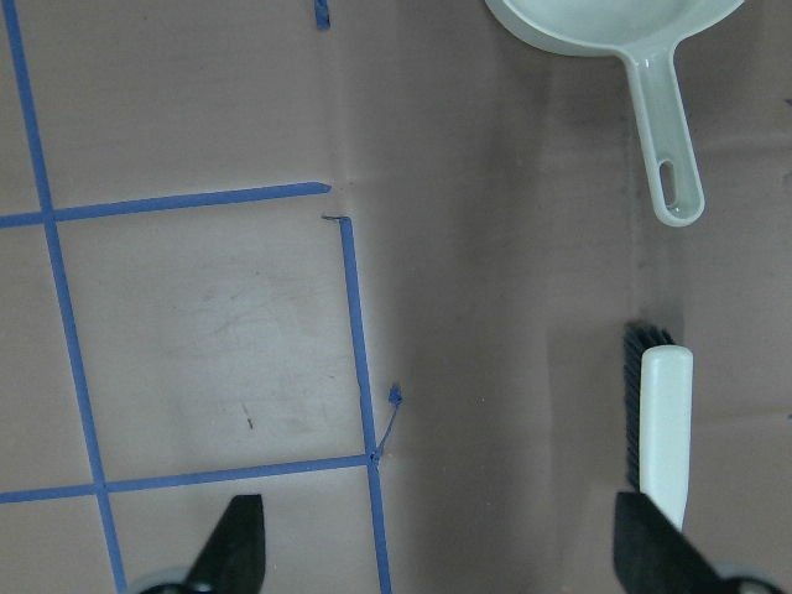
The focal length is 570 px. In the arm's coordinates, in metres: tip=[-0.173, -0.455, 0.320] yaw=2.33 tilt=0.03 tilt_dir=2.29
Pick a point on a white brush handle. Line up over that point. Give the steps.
White brush handle: at (666, 365)
Going straight down, the gripper lands at: (406, 322)
Error right in the image: about 0.196 m
Error up in the image: about -0.029 m
Image right, in the arm's axes = (cos(yaw), sin(yaw)) = (cos(2.33), sin(2.33)) = (-0.688, 0.725)
Image up, in the arm's axes = (-sin(yaw), cos(yaw)) = (-0.725, -0.688)
Move = error right * image right + error up * image up = 0.196 * (-0.688, 0.725) + (-0.029) * (-0.725, -0.688) = (-0.114, 0.162) m
New position = tip + move = (-0.173, -0.455) + (-0.114, 0.162) = (-0.287, -0.293) m
Length of the move = sqrt((-0.114)^2 + 0.162^2) = 0.198 m
Lined up to begin with (within 0.02 m)? 0.198 >= 0.02, so no
